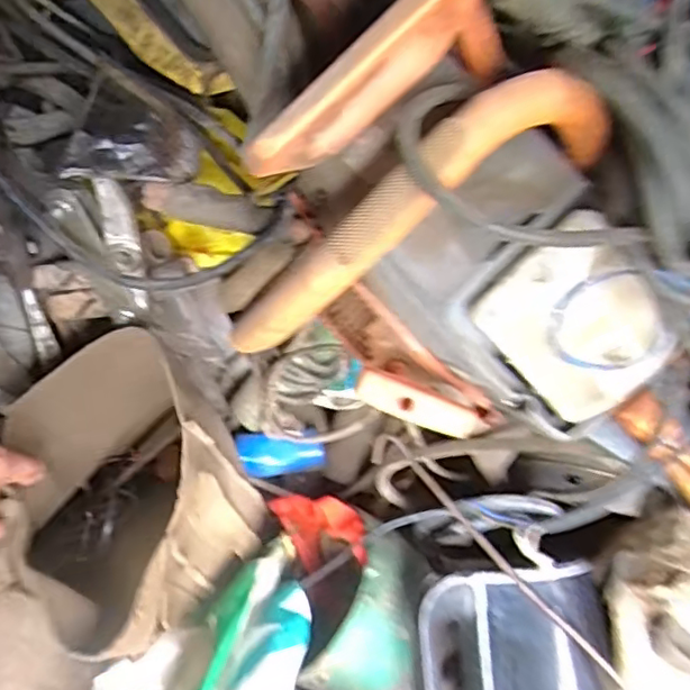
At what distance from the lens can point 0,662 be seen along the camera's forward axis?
78.6 centimetres

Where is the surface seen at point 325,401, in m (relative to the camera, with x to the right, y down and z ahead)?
(-0.024, 0.068, 0.801)

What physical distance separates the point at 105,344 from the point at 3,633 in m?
0.454

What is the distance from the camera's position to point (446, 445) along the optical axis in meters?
0.642

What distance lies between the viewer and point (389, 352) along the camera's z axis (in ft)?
1.440

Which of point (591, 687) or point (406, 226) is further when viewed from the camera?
point (591, 687)

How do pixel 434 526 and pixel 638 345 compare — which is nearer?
pixel 638 345

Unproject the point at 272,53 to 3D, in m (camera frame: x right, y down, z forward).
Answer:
(-0.050, -0.201, 0.460)

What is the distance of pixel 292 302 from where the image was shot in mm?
340

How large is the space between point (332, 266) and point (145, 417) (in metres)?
0.434

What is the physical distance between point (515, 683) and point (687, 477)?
0.853 ft

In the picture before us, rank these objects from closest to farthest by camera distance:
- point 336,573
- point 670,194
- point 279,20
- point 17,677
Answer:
point 670,194 → point 279,20 → point 336,573 → point 17,677

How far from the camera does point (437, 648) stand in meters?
0.696

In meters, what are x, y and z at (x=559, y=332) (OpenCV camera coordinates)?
(0.115, -0.007, 0.359)

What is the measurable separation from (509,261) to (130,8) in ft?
1.736

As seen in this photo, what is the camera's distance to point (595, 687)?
0.596m

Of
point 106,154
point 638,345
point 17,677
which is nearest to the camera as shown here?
point 638,345

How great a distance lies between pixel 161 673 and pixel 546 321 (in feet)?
1.833

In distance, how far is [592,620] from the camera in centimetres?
59.7

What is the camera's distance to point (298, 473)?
79.3 cm

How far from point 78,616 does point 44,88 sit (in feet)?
1.798

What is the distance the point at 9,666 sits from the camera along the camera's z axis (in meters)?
0.786

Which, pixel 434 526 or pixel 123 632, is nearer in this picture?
pixel 123 632
